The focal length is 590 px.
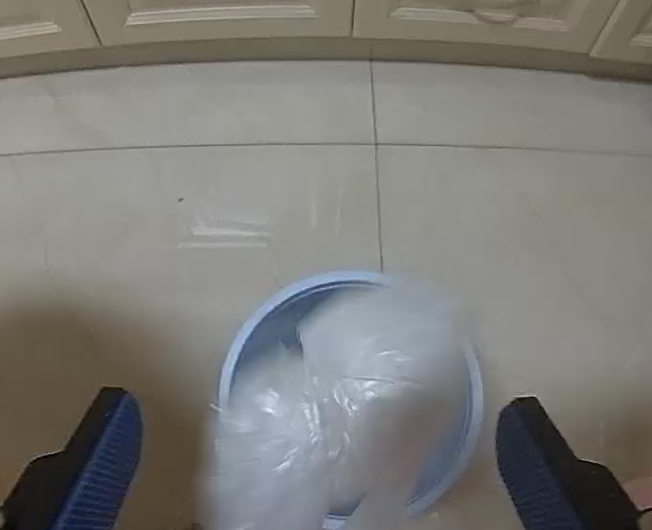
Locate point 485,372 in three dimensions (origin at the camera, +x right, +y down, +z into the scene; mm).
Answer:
(219, 147, 792)

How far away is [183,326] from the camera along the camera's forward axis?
80.2cm

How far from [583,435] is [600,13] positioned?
0.619m

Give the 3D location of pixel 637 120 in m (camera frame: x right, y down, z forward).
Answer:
(0.551, -0.252, 0.934)

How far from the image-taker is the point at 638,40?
823 mm

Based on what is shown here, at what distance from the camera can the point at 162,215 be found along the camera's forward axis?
0.853 meters

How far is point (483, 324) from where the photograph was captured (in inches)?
32.04

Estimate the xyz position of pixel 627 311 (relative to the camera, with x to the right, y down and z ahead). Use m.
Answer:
(0.457, 0.072, 0.826)

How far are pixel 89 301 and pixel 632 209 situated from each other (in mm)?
850

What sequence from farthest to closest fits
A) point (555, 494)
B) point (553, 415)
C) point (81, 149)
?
point (81, 149) > point (553, 415) > point (555, 494)

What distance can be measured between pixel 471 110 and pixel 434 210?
0.632ft

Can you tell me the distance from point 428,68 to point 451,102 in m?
0.074

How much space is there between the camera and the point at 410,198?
0.871 metres

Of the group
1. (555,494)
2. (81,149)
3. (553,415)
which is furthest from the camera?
(81,149)

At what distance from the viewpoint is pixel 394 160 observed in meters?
0.891

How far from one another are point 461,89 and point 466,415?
0.589m

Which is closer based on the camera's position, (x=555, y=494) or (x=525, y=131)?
(x=555, y=494)

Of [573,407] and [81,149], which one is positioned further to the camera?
[81,149]

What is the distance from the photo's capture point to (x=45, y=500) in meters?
0.076

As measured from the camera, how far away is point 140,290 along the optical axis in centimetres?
81.6

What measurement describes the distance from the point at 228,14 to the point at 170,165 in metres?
0.242

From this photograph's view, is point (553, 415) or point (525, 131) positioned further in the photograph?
point (525, 131)

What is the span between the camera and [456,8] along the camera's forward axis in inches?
31.27
